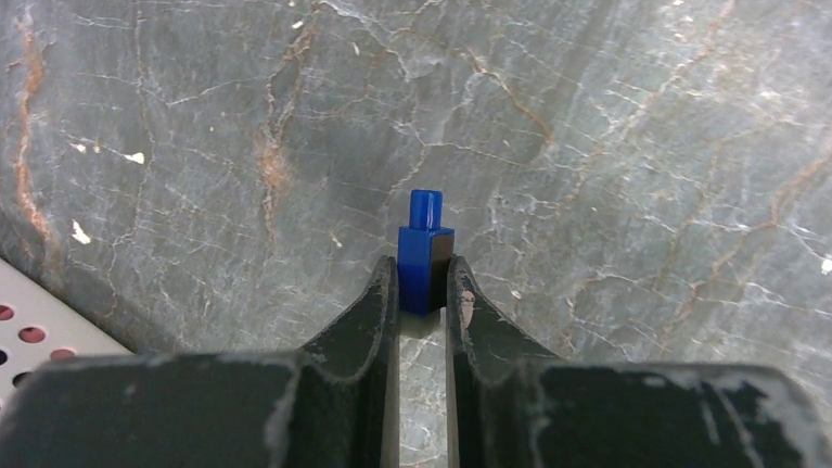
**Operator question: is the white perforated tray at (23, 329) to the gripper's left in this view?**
yes

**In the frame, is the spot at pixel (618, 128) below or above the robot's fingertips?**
above

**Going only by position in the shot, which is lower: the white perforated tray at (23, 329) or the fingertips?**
the white perforated tray at (23, 329)

